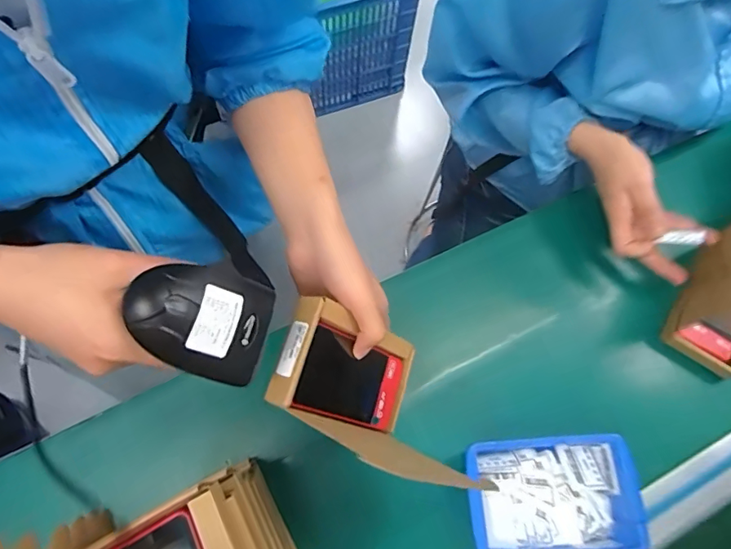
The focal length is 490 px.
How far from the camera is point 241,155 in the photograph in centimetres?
45.5

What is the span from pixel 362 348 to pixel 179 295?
0.500ft

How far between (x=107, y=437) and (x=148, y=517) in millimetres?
221

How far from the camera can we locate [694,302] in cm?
47.5

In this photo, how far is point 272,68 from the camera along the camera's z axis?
34.3cm

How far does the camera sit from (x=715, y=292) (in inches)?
18.02

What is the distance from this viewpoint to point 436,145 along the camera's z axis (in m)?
1.49

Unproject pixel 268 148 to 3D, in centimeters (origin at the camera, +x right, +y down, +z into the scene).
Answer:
(-7.5, -9.8, 37.2)

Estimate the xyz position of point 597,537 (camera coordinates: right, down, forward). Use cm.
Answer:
(20.5, 23.1, 43.6)

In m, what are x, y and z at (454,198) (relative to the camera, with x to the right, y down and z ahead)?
(0.150, -0.129, 0.809)

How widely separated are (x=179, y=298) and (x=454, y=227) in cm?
59.9

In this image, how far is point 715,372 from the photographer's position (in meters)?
0.50

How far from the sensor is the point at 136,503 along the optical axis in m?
0.45

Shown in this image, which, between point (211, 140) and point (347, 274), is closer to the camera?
point (347, 274)

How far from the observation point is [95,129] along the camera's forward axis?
0.27 meters

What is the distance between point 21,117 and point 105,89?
0.146 feet

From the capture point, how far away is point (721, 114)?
0.52 meters

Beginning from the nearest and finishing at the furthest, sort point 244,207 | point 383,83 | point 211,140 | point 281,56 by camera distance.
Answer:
point 281,56
point 211,140
point 244,207
point 383,83

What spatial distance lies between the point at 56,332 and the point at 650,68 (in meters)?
0.56

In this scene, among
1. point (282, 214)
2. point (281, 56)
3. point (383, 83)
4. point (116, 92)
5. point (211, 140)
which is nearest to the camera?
point (116, 92)

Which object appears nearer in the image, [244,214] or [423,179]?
[244,214]

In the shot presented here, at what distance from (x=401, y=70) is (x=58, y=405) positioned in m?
1.28

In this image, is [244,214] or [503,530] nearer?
[503,530]
